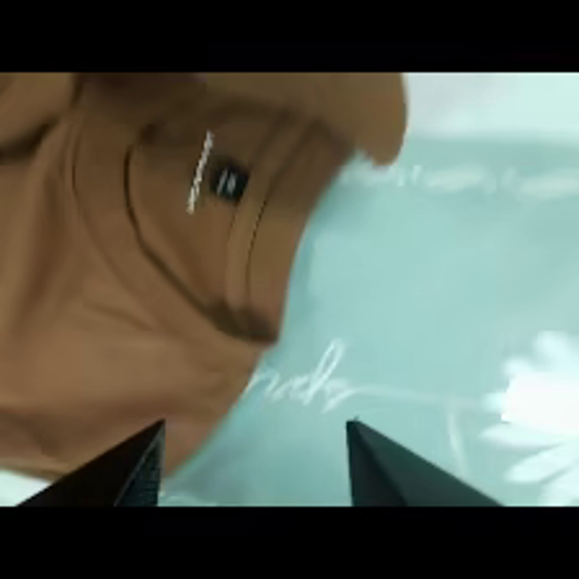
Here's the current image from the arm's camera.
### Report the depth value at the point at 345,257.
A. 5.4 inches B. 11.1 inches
B. 11.1 inches

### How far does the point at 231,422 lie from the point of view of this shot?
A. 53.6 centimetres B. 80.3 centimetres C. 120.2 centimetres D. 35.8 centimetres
D. 35.8 centimetres

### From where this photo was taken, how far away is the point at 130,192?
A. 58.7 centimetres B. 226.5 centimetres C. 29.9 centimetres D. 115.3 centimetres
C. 29.9 centimetres

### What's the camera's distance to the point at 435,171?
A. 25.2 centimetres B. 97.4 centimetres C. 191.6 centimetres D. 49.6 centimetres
A. 25.2 centimetres

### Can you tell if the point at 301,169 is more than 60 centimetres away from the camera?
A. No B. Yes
A. No

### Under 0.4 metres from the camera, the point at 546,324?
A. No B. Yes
B. Yes

